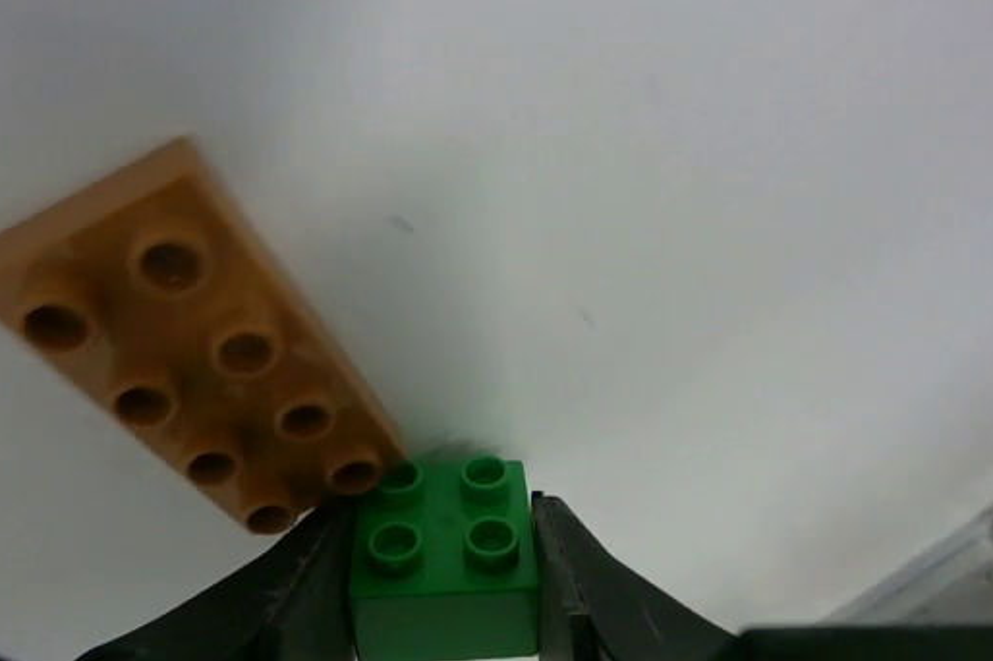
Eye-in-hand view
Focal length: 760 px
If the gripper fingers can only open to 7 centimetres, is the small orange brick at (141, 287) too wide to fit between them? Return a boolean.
False
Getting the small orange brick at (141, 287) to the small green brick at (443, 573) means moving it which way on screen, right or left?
right
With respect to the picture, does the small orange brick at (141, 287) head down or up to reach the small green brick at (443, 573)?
down
